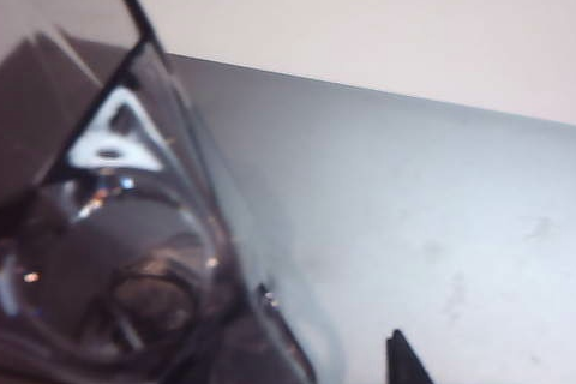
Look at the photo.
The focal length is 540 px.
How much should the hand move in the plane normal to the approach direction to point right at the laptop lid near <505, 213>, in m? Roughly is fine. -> right 0.06, then down 0.03
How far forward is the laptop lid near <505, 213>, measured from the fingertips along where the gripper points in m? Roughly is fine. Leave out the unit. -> 0.08
